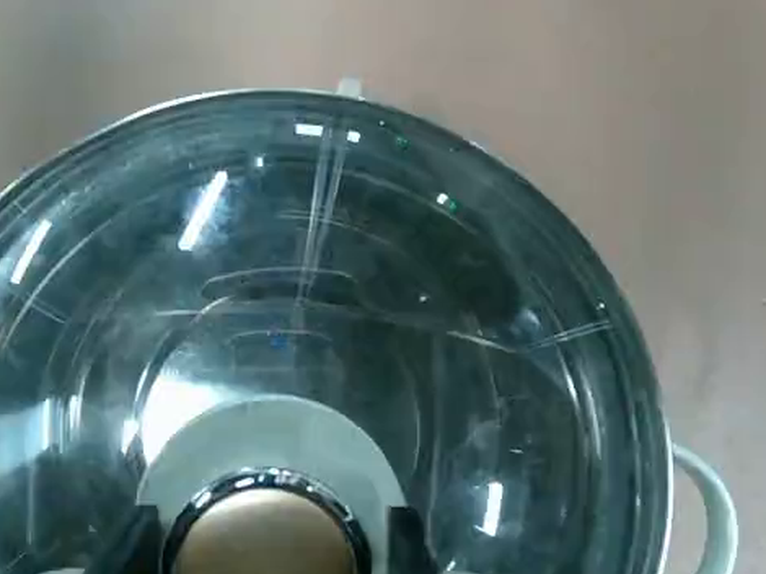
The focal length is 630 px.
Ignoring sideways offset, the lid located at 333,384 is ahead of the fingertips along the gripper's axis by 6 cm.
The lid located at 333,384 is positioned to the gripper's right.
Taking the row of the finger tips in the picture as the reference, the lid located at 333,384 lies above it.
